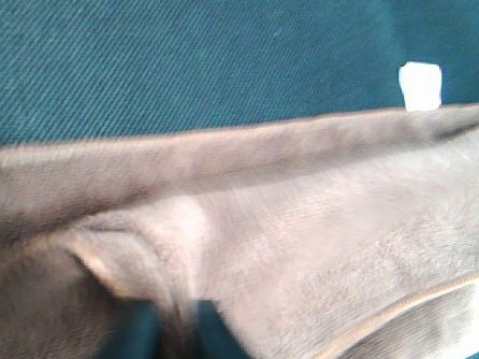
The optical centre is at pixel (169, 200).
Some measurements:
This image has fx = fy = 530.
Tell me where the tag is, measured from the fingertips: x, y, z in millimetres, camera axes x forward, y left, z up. (192, -146, 103)
